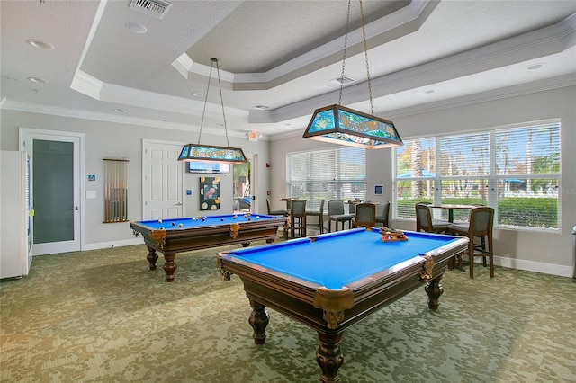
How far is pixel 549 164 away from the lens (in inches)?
181

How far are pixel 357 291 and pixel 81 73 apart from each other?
5408mm

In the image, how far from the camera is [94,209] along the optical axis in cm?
633

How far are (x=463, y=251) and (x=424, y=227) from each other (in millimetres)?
1949

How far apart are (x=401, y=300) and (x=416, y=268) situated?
154 cm

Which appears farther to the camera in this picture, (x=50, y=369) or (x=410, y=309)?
(x=410, y=309)

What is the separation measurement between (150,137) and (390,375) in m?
6.88

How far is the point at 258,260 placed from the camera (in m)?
2.33

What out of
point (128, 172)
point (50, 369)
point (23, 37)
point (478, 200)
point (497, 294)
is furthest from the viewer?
point (128, 172)

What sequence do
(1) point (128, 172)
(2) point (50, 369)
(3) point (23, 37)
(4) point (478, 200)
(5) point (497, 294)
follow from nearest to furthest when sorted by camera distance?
(2) point (50, 369), (3) point (23, 37), (5) point (497, 294), (4) point (478, 200), (1) point (128, 172)

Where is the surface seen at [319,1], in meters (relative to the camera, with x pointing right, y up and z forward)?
(0.35, 2.14, 3.37)

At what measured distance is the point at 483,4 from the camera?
302 centimetres

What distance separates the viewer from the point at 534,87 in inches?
181

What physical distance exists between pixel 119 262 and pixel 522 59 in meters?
6.76

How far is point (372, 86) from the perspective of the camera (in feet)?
17.4

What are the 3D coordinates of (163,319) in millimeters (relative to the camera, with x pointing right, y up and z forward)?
(-1252, -1288, 3012)

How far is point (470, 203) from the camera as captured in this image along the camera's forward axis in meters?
5.39

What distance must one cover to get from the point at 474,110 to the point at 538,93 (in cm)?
86

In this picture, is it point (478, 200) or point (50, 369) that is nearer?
point (50, 369)

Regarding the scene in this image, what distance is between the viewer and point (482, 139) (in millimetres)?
5219

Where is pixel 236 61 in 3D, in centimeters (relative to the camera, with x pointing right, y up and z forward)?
(-85, 213, 492)

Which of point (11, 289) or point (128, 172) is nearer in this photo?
point (11, 289)

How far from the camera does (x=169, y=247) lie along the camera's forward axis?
13.4 feet
